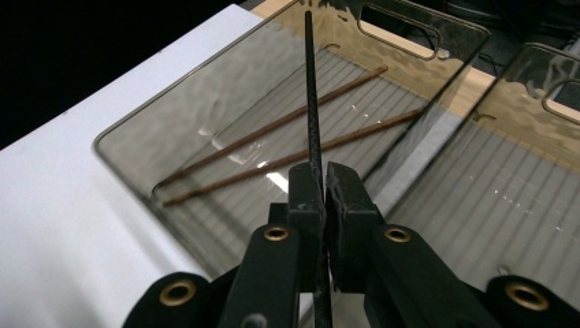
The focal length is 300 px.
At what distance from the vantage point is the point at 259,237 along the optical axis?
67mm

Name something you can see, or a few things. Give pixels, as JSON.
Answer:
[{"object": "thin black chopstick", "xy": [311, 103]}]

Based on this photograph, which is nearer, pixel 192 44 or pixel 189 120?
pixel 189 120

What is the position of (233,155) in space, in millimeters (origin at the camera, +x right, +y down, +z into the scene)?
(-52, -8, 272)

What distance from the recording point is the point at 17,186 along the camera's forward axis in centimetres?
27.5

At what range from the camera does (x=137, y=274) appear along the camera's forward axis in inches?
8.81

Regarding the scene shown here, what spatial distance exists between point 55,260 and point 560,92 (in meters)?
0.410

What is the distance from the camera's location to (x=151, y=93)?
1.071 ft

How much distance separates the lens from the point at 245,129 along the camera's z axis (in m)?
0.287

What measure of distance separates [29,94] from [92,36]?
10.8 cm

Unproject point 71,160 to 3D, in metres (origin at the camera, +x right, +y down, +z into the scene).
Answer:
(-0.211, -0.003, 0.286)

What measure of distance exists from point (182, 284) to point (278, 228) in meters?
0.024

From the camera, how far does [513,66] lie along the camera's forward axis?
0.229m

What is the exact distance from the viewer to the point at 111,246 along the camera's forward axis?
0.777ft

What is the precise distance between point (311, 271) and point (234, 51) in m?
0.215

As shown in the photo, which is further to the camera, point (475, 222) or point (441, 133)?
point (441, 133)

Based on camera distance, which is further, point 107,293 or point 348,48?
point 348,48

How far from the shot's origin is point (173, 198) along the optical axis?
25.3cm
